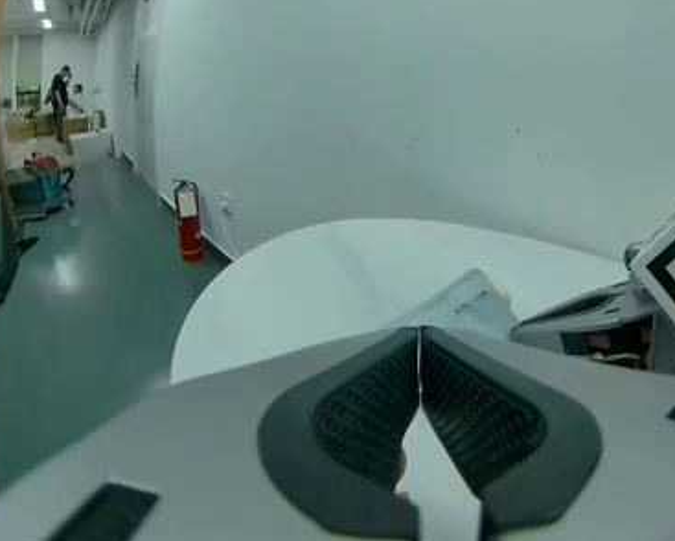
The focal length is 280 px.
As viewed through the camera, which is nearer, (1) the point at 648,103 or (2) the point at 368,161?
(1) the point at 648,103

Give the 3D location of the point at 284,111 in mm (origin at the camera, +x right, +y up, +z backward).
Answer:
(-216, 550, -910)

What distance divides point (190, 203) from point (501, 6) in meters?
1.665

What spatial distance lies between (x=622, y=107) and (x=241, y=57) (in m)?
1.348

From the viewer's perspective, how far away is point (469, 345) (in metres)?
0.088

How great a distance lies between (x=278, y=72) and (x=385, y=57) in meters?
0.473

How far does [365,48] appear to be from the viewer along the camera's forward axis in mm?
607

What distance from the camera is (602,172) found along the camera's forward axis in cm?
37.1

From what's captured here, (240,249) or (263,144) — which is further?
(240,249)

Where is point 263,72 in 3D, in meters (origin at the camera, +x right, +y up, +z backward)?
(-0.326, 0.726, -0.917)

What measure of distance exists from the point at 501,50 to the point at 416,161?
1.117ft

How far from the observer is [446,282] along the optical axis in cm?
39.3

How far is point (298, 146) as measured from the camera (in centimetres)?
92.3

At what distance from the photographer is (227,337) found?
303 mm

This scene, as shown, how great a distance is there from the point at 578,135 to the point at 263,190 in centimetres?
111.8

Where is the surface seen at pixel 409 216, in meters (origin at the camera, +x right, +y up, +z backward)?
(0.191, 0.143, -0.732)

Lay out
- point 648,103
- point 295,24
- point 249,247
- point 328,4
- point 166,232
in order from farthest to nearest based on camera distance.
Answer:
1. point 166,232
2. point 249,247
3. point 295,24
4. point 328,4
5. point 648,103

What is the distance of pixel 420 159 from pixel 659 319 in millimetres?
628

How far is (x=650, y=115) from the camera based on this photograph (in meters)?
0.256

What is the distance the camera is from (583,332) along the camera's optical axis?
150mm

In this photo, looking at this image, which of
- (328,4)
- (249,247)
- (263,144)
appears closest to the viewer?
(328,4)

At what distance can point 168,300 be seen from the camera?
1468 millimetres

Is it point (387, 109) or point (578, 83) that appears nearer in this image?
point (578, 83)
